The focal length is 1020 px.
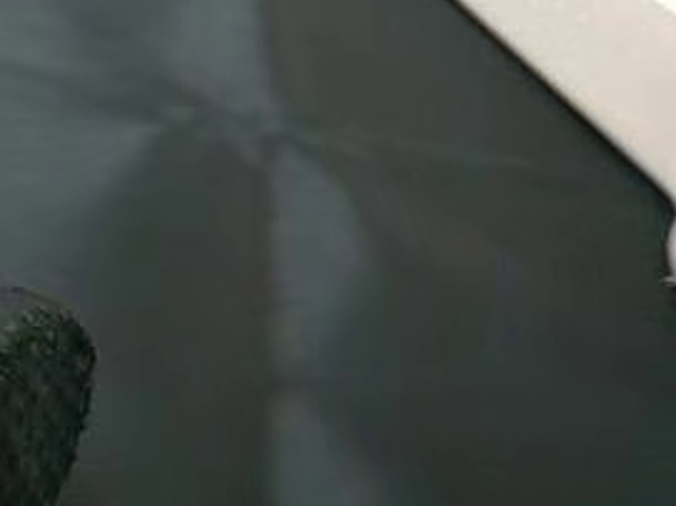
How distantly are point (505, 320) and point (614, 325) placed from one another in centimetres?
2.1

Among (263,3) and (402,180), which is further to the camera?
(263,3)

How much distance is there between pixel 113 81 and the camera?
0.688 feet

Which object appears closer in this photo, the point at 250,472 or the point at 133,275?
the point at 250,472

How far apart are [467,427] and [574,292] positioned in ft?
0.15

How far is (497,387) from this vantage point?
161 millimetres

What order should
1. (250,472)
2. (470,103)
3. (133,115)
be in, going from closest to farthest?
1. (250,472)
2. (133,115)
3. (470,103)

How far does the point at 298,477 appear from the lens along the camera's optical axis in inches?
5.39

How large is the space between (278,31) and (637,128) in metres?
0.09

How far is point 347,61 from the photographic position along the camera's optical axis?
24.6cm

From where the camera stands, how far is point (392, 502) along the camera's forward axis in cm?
13.7

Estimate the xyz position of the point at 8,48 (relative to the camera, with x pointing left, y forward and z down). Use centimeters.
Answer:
(6.9, 21.0, -4.3)

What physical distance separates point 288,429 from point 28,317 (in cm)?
6.0

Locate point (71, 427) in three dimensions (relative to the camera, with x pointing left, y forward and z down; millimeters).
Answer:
(25, 96, 17)

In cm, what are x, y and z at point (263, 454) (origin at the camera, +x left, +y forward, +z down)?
(1.0, 13.8, 2.7)

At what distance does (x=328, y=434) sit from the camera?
144mm

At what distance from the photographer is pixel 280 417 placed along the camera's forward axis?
0.14 m

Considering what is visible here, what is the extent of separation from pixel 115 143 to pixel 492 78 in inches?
3.96

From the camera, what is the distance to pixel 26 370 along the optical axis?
0.280 feet

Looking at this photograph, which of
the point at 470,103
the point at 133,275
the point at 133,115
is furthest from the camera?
the point at 470,103

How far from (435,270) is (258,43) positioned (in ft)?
0.28

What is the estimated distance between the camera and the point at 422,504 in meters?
0.14

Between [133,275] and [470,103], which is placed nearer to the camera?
[133,275]
